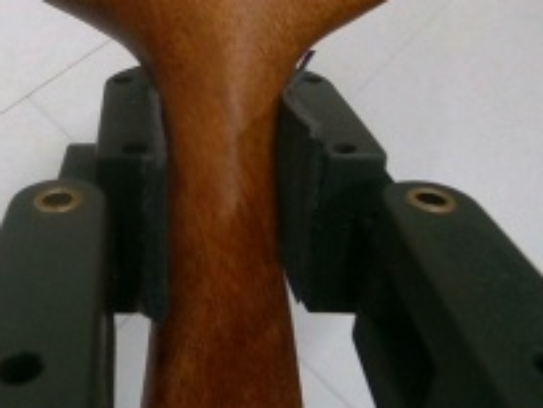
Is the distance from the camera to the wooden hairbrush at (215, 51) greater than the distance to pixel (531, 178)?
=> no
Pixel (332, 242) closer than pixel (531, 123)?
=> yes
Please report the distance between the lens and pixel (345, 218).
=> Somewhere near 3.3 inches.
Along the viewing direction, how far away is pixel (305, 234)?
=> About 3.4 inches from the camera.
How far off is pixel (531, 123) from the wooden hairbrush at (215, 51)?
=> Approximately 9.5 inches.
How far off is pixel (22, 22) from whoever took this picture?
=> Pixel (22, 22) sits about 9.1 inches away.
